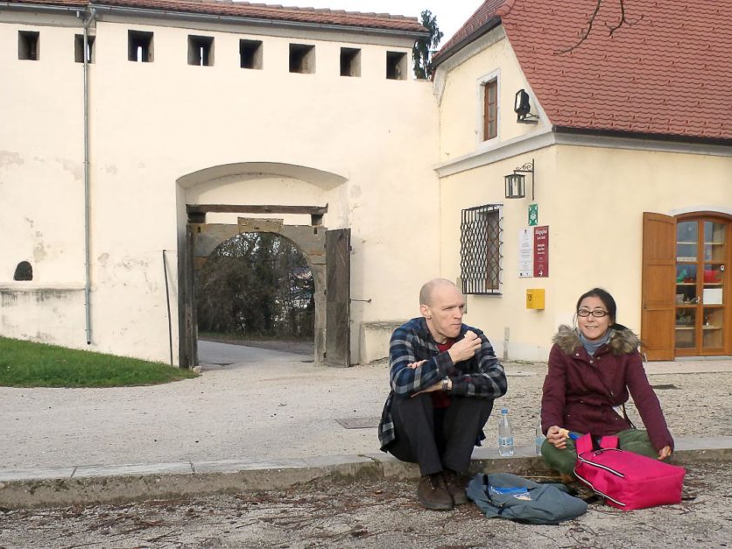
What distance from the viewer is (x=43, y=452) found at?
23.8ft

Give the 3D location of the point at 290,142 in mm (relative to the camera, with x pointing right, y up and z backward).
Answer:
(-1395, 2437, -16761)

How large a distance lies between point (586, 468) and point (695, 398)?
567cm

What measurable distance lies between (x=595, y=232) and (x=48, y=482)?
10.4 metres

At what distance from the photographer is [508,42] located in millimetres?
14728

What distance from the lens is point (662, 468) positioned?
476 cm

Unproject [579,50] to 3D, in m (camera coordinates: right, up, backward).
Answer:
(3.43, 3.61, -14.55)

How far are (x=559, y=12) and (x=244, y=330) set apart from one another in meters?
21.2

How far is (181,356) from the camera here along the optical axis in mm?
16561

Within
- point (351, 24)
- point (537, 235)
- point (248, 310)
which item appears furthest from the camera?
point (248, 310)

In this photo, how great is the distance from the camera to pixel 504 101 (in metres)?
14.9

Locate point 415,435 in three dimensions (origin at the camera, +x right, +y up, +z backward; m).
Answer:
(0.26, -0.85, -4.80)

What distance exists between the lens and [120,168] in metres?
16.1

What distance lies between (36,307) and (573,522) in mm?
13365

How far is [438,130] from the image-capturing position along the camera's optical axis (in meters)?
17.7

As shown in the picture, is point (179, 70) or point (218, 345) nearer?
point (179, 70)

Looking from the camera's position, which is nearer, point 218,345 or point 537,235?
point 537,235

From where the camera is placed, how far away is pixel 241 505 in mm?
4907

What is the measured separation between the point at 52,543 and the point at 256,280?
29263 mm

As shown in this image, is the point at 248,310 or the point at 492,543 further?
the point at 248,310

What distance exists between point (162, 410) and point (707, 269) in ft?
29.7

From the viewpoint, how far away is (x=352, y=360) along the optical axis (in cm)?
1737

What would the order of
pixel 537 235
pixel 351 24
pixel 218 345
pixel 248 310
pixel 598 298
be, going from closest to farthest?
pixel 598 298 → pixel 537 235 → pixel 351 24 → pixel 218 345 → pixel 248 310
